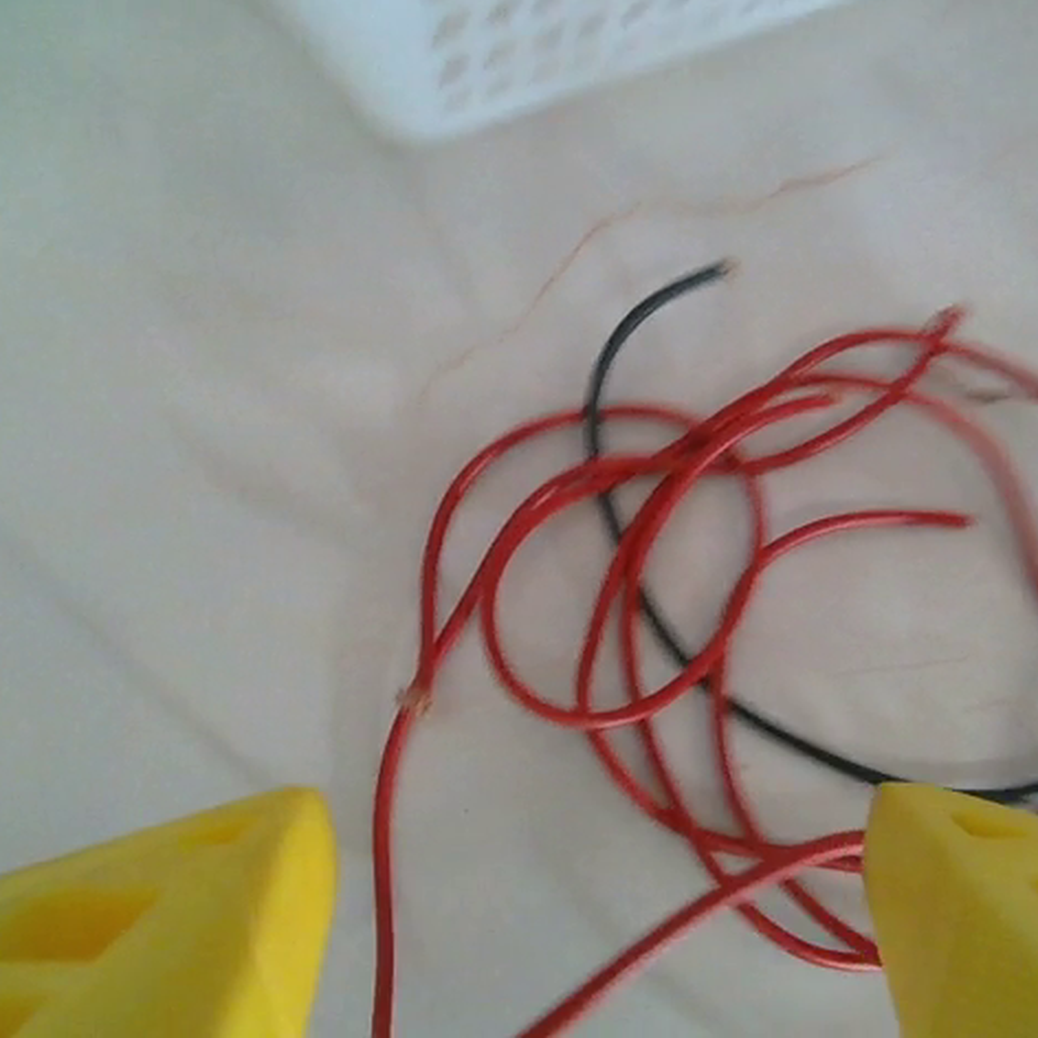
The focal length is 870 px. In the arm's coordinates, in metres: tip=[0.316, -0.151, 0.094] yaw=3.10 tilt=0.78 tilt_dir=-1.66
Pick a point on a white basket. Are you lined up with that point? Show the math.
White basket: pixel (438, 60)
Where the gripper would land if it went straight down: (583, 820)
Gap right in the picture ~ -0.028 m
Gap up in the picture ~ 0.144 m
Picture right, in the arm's axes = (cos(yaw), sin(yaw)) = (cos(3.10), sin(3.10)) = (-0.999, 0.042)
Picture up, in the arm's axes = (-sin(yaw), cos(yaw)) = (-0.042, -0.999)
Move = gap right * picture right + gap up * picture up = -0.028 * (-0.999, 0.042) + 0.144 * (-0.042, -0.999) = (0.022, -0.145) m
Target = tip + move = (0.316, -0.151) + (0.022, -0.145) = (0.338, -0.296) m
Length of the move = sqrt(0.022**2 + (-0.145)**2) = 0.147 m
Lined up (within 0.02 m)? 0.147 >= 0.02, so no
